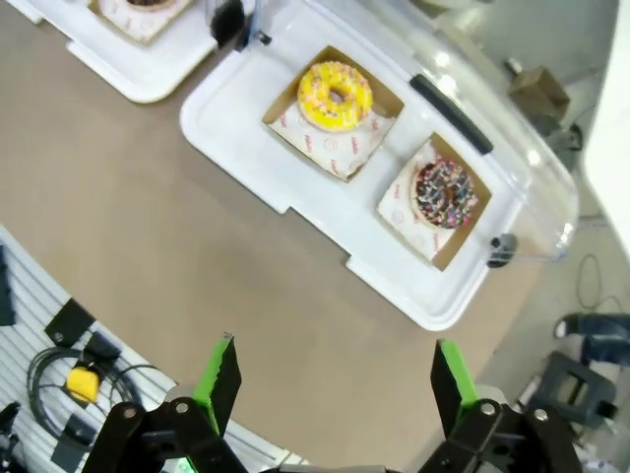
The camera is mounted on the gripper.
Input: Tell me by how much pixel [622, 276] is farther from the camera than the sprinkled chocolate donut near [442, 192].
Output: Around 153.3 cm
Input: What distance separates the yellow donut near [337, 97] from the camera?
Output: Around 43.4 cm
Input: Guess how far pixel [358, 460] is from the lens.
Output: Around 47.6 cm
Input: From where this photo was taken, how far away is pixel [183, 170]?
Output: Around 41.5 cm
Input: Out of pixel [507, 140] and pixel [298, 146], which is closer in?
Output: Pixel [507, 140]
